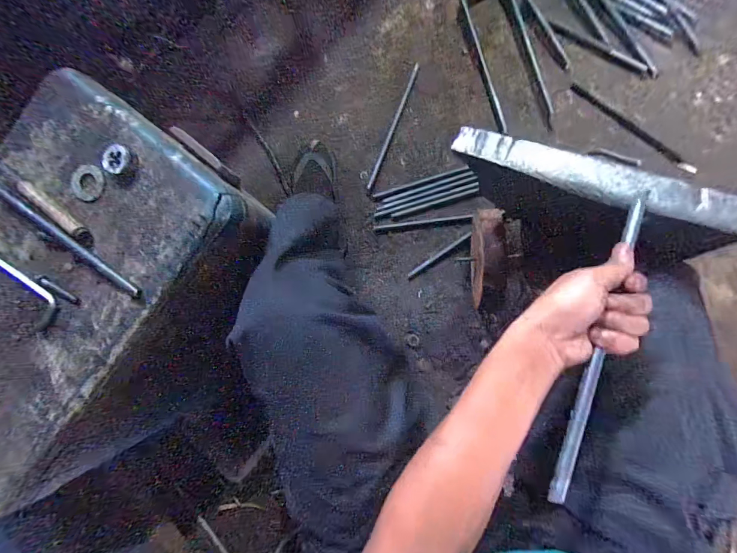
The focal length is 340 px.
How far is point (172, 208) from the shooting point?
38.8cm

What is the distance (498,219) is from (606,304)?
0.908 feet

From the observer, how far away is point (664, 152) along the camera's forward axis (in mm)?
685

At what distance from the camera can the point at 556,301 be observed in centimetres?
30.0

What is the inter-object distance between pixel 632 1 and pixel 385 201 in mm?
667

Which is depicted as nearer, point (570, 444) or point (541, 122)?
point (570, 444)

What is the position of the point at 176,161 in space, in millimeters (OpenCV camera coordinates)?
(-216, -130, 382)

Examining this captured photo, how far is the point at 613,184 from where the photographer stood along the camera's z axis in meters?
0.359

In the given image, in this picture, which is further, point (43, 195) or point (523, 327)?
point (43, 195)

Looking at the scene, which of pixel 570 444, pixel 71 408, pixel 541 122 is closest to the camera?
pixel 570 444

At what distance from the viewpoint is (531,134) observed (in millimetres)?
716

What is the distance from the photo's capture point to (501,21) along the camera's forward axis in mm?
750

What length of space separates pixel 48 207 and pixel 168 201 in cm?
14.1

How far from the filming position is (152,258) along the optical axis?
1.259 ft

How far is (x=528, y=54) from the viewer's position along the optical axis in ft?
2.368

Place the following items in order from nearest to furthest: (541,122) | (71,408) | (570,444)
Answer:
(570,444), (71,408), (541,122)

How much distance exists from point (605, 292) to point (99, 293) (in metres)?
0.529

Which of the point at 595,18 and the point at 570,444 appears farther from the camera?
the point at 595,18

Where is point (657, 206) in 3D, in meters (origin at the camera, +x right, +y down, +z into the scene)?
(0.295, -0.072, 0.344)

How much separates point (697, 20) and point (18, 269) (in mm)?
1235

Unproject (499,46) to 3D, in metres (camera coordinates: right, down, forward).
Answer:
(0.288, -0.504, 0.741)

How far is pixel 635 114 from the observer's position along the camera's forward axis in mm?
700

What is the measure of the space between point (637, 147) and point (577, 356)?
24.91 inches
